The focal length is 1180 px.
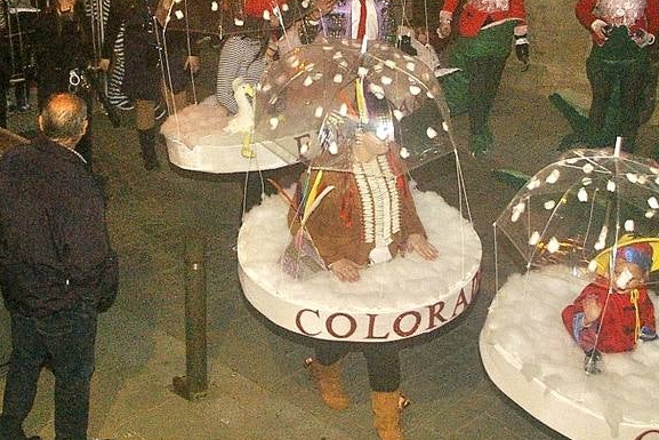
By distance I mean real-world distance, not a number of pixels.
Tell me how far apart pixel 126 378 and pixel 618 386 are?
9.77ft

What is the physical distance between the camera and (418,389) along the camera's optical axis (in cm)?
707

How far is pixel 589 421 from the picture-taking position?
222 inches

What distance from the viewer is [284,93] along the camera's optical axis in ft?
22.1

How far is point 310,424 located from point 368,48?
6.99 feet

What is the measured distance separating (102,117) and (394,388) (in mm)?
5749

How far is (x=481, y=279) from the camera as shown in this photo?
7618 mm

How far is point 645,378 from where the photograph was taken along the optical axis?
579cm

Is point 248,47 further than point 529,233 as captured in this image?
Yes

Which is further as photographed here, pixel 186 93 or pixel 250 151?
pixel 186 93

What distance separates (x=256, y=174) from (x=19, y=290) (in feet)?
10.1

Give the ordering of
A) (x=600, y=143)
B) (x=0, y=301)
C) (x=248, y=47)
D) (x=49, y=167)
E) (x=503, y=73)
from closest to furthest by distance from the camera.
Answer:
1. (x=49, y=167)
2. (x=0, y=301)
3. (x=248, y=47)
4. (x=600, y=143)
5. (x=503, y=73)

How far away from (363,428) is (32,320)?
1955 millimetres

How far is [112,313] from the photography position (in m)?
7.87

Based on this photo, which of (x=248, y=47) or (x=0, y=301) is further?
(x=248, y=47)

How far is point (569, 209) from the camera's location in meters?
6.41

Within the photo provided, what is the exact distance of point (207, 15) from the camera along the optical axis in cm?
973

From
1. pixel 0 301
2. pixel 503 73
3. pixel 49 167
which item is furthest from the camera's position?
pixel 503 73

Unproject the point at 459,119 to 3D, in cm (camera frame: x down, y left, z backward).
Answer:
(-96, -124, -1118)

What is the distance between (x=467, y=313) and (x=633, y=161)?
1.32 m

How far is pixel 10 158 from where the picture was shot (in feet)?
18.8

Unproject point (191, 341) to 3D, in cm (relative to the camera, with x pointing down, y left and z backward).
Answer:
(68, 78, -678)

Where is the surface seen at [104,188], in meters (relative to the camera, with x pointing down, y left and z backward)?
(-0.27, 1.88, -9.86)
